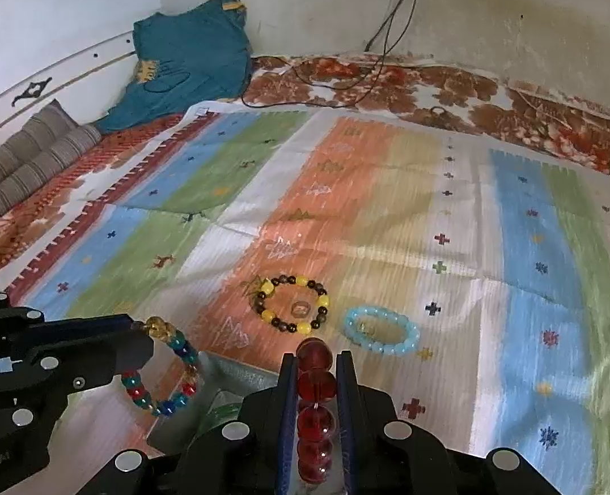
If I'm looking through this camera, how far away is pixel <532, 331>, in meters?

0.31 meters

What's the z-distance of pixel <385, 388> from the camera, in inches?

11 inches

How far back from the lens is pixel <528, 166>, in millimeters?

573 millimeters

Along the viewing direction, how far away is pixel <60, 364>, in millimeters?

91 millimeters

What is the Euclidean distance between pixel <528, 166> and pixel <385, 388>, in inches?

22 inches

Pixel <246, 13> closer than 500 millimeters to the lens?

No

